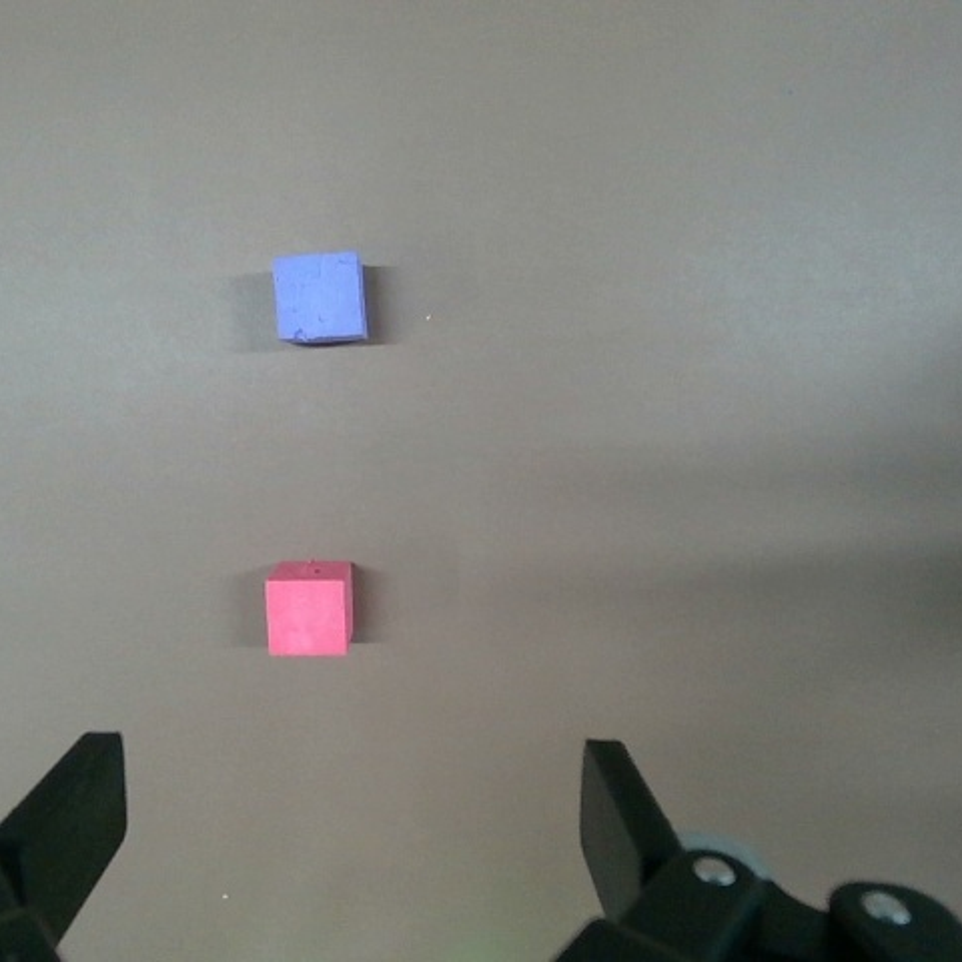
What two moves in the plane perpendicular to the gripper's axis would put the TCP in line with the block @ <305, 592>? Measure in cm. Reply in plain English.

To center the block @ <305, 592> on the tool axis, the gripper moves 6.4 cm to the left and 5.2 cm down.

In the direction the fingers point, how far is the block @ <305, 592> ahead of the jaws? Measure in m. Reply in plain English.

To be level with the block @ <305, 592>, the gripper must still advance 0.421 m.

